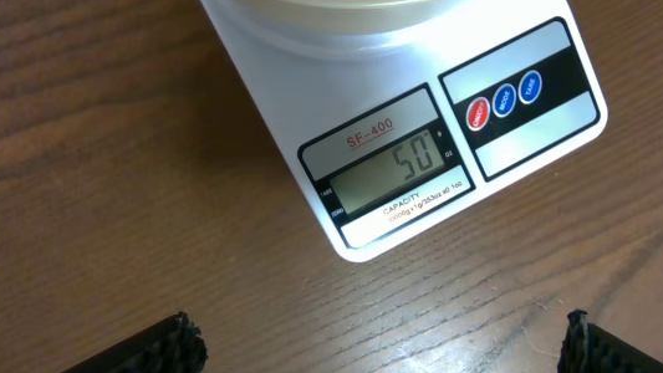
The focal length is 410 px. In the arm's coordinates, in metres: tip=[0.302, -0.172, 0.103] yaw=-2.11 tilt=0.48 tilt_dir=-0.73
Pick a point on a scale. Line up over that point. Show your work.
Scale: at (419, 113)
Where the gripper would land: (360, 272)
Gap right in the picture ≈ 0.026 m
Gap up in the picture ≈ 0.076 m
Picture right, in the arm's axes = (cos(yaw), sin(yaw)) = (cos(-2.11), sin(-2.11)) = (-0.513, -0.858)
Picture up, in the arm's axes = (-sin(yaw), cos(yaw)) = (0.858, -0.513)
Move = gap right · picture right + gap up · picture up = 0.026 · (-0.513, -0.858) + 0.076 · (0.858, -0.513) = (0.052, -0.061) m
Goal = tip + move = (0.302, -0.172) + (0.052, -0.061) = (0.354, -0.233) m
Distance to move = √(0.052² + (-0.061)²) = 0.080 m
Already lined up (within 0.02 m)? 0.080 ≥ 0.02, so no
